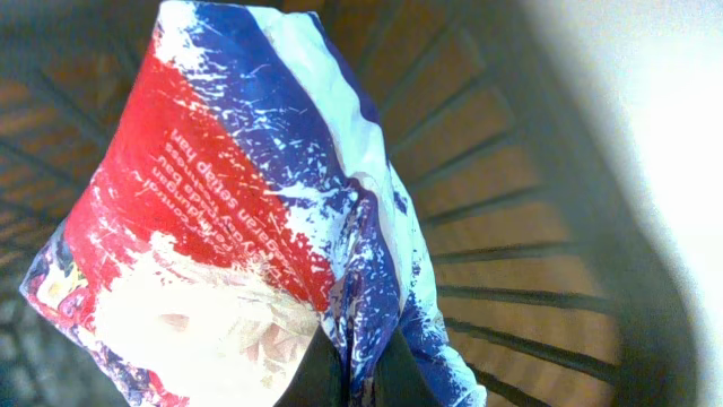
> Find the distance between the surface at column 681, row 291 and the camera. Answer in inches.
7.1 in
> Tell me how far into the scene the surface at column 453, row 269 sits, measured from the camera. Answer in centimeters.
29.9 cm
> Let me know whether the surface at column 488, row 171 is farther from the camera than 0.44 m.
No
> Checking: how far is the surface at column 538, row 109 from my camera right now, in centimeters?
19.0 cm
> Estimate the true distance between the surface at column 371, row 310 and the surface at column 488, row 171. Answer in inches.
7.1 in
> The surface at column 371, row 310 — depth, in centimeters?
7.3 cm
